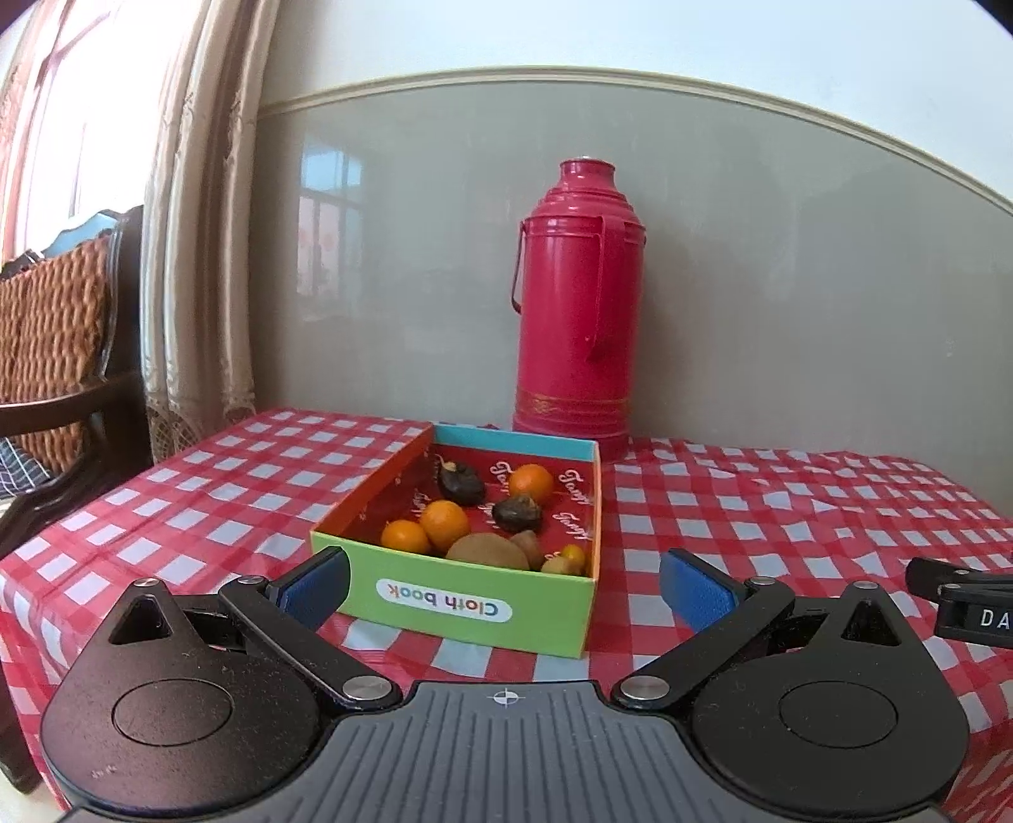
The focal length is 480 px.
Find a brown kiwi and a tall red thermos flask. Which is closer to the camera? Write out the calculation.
Brown kiwi: pixel (487, 549), depth ≈ 28.0 cm
Tall red thermos flask: pixel (582, 241), depth ≈ 46.5 cm
Compare the depths: 28.0 < 46.5
Closer to the camera: brown kiwi
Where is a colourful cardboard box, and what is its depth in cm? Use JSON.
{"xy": [434, 596], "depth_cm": 24.5}
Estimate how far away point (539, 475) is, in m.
0.418
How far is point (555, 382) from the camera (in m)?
0.519
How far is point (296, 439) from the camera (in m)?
0.568
